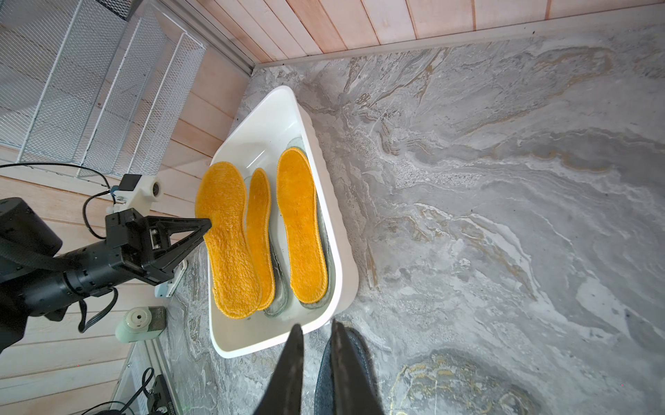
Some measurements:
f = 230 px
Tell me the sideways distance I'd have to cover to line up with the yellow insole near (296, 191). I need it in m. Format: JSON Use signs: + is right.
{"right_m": -0.038}
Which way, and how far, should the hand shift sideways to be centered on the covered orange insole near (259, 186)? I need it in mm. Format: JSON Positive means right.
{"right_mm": -112}
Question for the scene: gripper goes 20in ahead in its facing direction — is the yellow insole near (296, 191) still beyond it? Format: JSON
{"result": false}
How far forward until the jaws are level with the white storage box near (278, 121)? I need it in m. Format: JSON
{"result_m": 0.386}
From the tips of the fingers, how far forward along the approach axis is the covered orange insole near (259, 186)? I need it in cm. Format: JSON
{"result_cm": 33.2}
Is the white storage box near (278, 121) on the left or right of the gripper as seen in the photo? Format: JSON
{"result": "left"}
